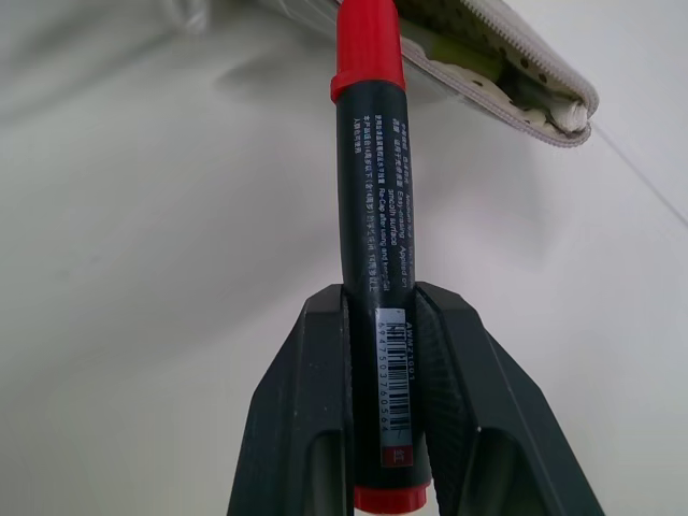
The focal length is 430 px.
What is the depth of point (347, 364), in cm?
6.7
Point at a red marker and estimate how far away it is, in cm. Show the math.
Pixel: (373, 155)
Edges: (342, 258), (413, 254)
Apparent span = sqrt((413 - 342)^2 + (258 - 254)^2) = 71 px
Physical span ≈ 1.5 cm
Depth = focal length * physical span / apparent span = 430 * 1.5 / 71 = 9.1 cm
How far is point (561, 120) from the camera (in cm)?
15.3
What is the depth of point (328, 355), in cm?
6.5
